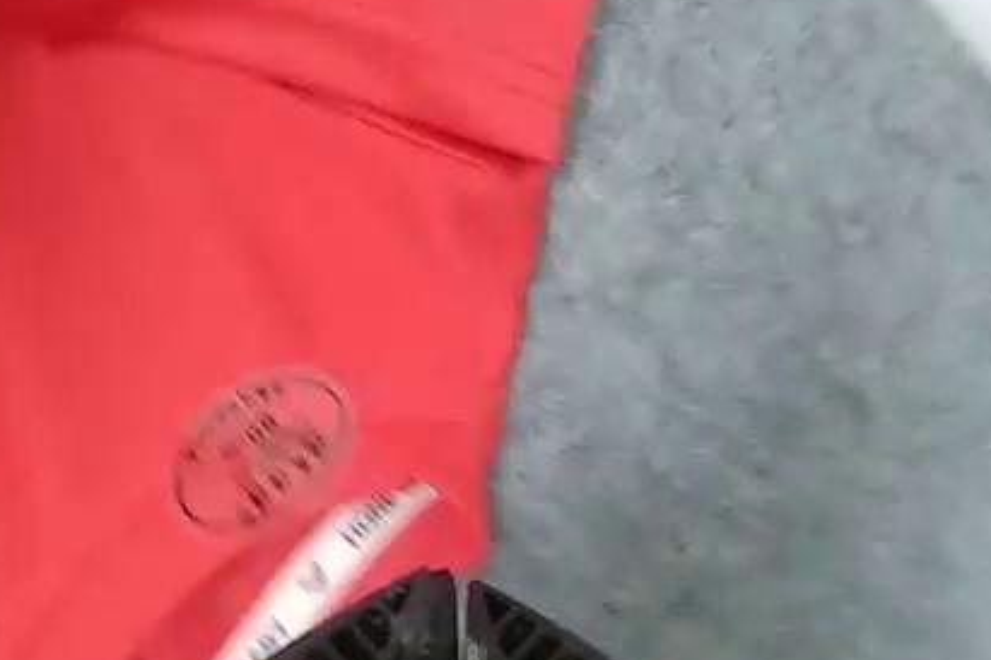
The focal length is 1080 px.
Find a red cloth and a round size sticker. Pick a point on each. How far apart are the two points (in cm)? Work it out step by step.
Red cloth: pixel (145, 155), depth ≈ 19.6 cm
Round size sticker: pixel (268, 439), depth ≈ 19.5 cm
Offset in the image plane ≈ 5.6 cm
Depth offset = 19.6 − 19.5 = 0.1 cm
Distance = √(offset in the image plane² + depth offset²) = √(5.6² + 0.1²) = 5.6 cm
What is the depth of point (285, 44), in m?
0.203
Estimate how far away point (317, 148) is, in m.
0.206
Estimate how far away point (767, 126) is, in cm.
25.1
